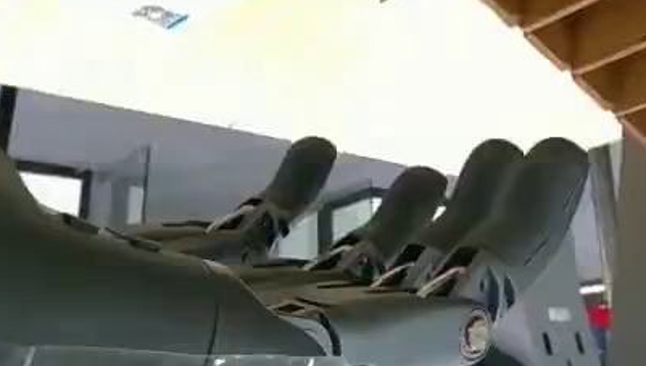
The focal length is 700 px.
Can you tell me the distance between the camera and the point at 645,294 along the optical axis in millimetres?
281

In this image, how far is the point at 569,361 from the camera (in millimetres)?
1412

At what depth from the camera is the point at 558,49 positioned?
0.734ft

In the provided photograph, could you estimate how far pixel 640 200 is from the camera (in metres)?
0.300

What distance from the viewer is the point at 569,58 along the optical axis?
0.740 ft

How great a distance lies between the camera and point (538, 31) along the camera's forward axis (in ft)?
0.721
